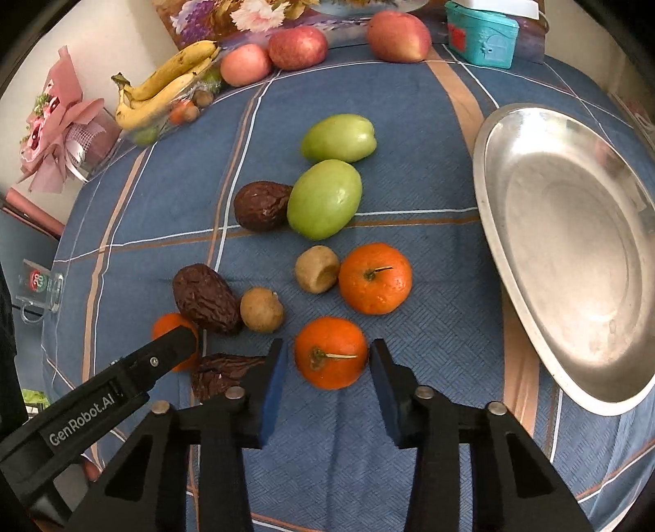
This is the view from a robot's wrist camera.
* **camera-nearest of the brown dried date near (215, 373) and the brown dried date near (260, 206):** brown dried date near (215, 373)
